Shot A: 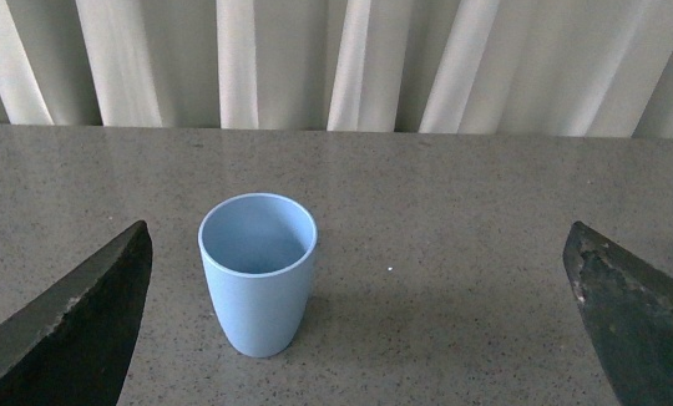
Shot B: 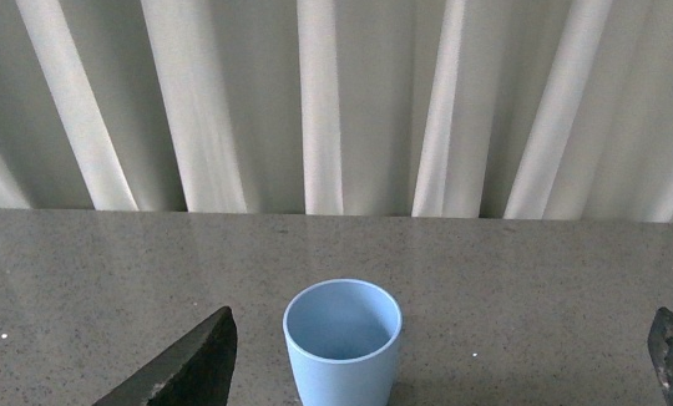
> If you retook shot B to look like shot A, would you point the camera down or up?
down
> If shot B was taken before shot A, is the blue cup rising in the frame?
yes
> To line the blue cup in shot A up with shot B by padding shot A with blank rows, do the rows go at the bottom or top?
top
